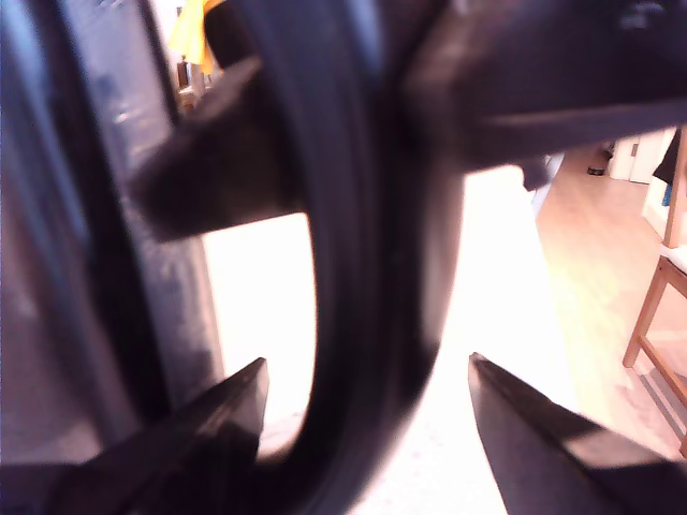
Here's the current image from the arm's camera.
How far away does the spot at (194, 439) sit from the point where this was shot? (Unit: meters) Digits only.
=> 0.089
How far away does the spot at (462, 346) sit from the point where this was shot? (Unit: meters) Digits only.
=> 0.297
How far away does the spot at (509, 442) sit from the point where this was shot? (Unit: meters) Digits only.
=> 0.104
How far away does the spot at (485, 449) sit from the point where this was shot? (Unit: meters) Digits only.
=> 0.118
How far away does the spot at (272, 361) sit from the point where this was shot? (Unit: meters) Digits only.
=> 0.283
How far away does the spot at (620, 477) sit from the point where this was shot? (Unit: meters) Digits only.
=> 0.068
